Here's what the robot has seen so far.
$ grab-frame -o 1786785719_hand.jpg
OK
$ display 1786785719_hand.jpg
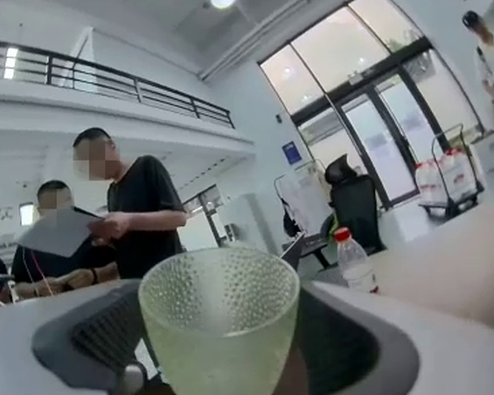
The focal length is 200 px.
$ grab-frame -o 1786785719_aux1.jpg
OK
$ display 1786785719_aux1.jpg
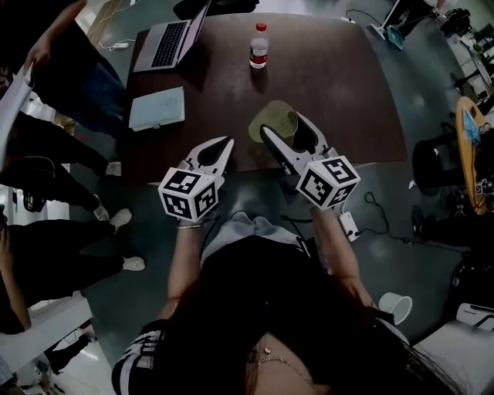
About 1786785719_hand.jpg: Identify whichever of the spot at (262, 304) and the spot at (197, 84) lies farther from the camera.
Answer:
the spot at (197, 84)
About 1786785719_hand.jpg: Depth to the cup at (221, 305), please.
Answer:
~0.11 m
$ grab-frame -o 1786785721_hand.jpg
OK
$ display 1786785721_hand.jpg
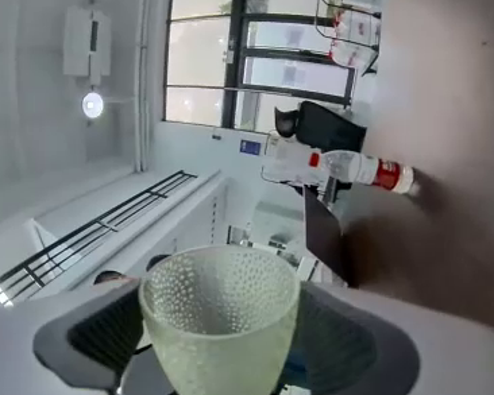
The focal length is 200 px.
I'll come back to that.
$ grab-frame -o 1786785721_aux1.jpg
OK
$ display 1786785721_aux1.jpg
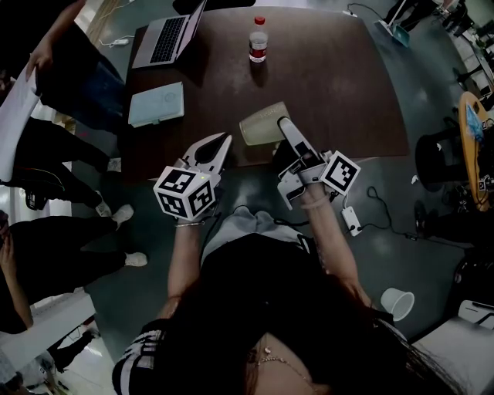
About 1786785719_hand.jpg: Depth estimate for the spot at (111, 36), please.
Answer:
~2.56 m
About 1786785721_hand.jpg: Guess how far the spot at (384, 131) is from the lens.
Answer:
~0.54 m
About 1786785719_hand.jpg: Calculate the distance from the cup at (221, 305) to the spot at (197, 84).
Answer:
~5.06 m
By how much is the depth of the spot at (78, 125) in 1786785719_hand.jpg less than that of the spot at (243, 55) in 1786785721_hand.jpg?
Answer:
2.22 m
